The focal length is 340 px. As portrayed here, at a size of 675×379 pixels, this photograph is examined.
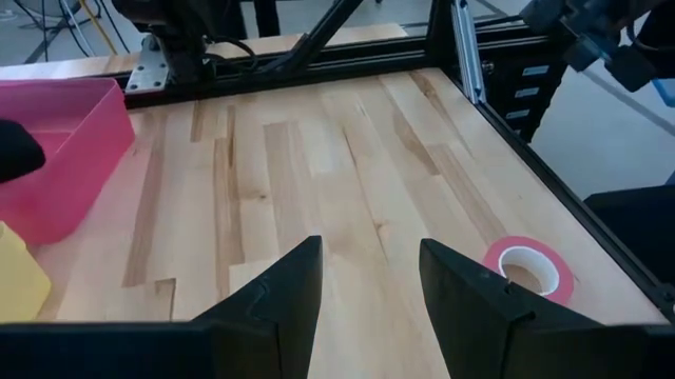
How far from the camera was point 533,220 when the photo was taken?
1.031 feet

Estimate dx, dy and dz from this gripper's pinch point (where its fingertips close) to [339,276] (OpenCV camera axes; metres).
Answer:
(-0.011, 0.049, 0.171)

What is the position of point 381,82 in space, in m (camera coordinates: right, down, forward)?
(0.058, -0.158, 0.487)

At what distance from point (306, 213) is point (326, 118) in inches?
6.11

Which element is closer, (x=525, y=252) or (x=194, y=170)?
(x=525, y=252)

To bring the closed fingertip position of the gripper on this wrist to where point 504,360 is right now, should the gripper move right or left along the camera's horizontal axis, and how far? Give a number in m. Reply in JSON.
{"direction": "right", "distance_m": 0.019}

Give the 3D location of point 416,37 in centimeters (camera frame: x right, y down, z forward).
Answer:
(11.6, -24.1, 52.4)

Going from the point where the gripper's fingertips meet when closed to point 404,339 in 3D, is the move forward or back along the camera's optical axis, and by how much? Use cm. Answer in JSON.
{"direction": "forward", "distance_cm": 13.5}

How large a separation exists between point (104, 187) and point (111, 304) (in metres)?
0.144

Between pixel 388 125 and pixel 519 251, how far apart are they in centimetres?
21.5

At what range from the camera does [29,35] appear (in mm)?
2359

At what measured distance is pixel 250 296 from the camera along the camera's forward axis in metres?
0.068

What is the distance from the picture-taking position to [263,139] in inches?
15.88

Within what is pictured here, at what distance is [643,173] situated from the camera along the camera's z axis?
51.54 inches

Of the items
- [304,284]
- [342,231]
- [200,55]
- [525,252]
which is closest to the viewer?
[304,284]

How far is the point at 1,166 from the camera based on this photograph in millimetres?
248

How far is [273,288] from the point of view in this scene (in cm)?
7.1

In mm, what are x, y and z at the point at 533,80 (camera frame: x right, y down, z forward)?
(334, -196, 587)

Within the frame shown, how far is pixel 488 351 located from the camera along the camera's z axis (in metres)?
0.066

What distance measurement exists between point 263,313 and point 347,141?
34.8 centimetres

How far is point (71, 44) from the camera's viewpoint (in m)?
2.231

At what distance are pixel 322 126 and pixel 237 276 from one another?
21.3cm

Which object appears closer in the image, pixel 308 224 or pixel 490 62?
pixel 308 224

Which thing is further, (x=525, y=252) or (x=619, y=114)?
(x=619, y=114)

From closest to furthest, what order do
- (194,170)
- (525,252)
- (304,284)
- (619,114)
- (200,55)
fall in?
1. (304,284)
2. (525,252)
3. (194,170)
4. (200,55)
5. (619,114)

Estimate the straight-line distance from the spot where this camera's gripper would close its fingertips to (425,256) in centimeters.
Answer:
1.8

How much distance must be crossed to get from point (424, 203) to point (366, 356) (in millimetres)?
154
